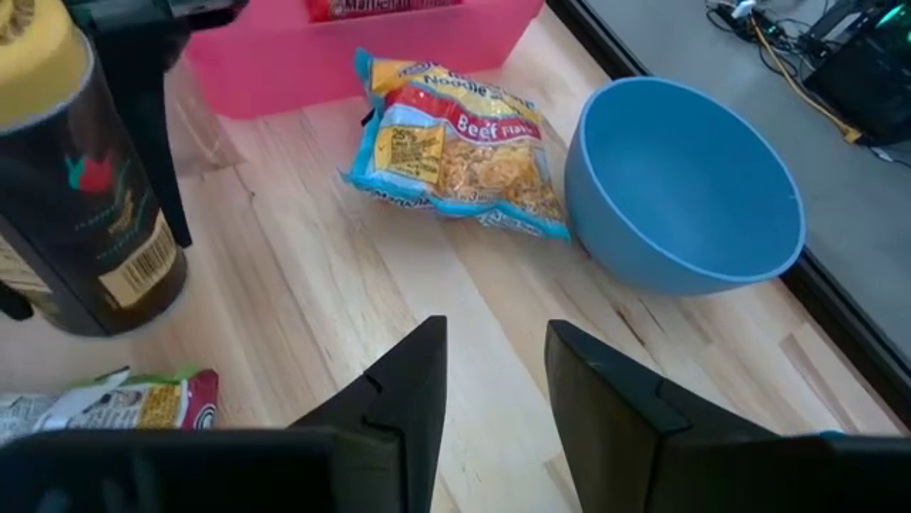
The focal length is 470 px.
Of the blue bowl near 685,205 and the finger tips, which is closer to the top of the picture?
The blue bowl near 685,205
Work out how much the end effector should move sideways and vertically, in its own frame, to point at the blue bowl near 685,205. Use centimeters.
right 15.6; down 2.7
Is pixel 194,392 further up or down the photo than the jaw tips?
Down
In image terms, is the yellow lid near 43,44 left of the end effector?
Yes
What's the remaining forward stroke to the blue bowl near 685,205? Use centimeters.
23.5
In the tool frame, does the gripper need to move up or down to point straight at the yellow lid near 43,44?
up
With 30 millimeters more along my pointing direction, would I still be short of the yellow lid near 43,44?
No
